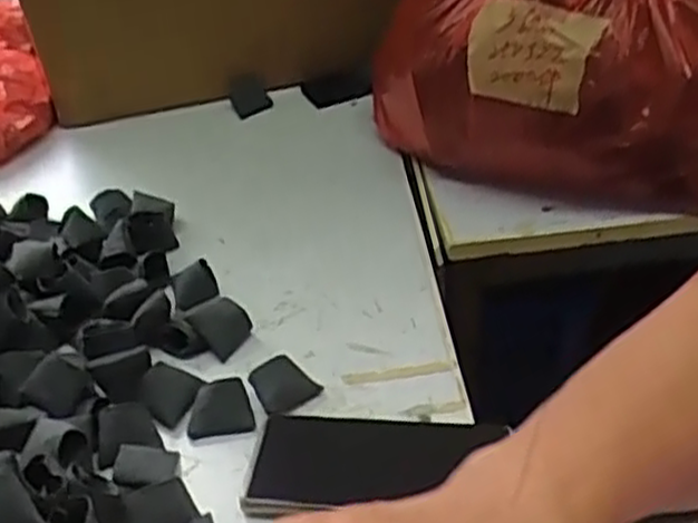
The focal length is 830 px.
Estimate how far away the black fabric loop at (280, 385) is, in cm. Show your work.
Opposite edges: (265, 413), (317, 383)
Real size ≈ 4.1 cm
Size in pixels = √((317 - 265)² + (413 - 383)²) = 60 px
Depth = focal length · real size / size in pixels = 830 · 4.1 / 60 = 56.7 cm
